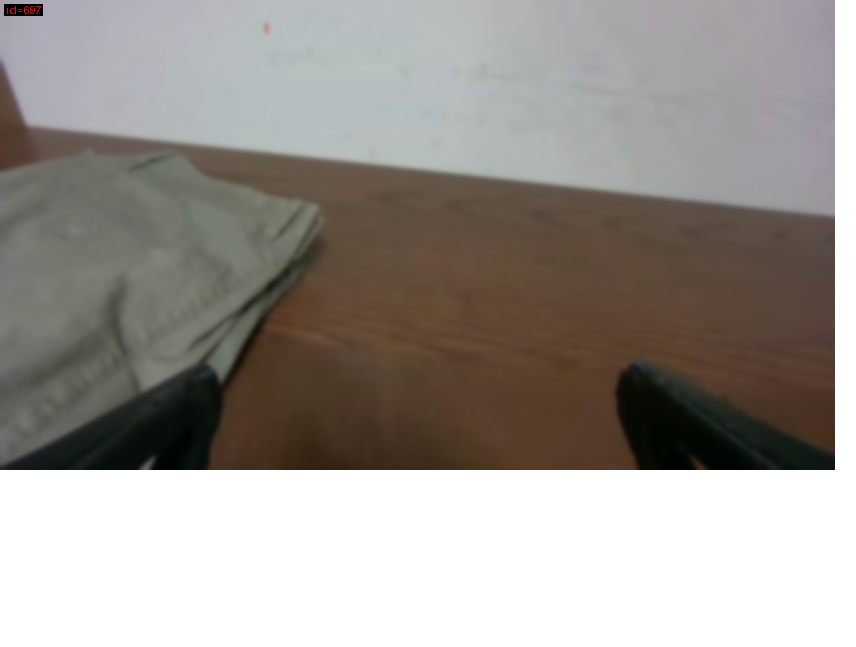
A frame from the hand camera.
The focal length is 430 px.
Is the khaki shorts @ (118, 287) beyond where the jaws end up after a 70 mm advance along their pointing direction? yes
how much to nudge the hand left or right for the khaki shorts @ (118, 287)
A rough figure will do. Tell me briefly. Roughly 187 mm to the left for the khaki shorts @ (118, 287).
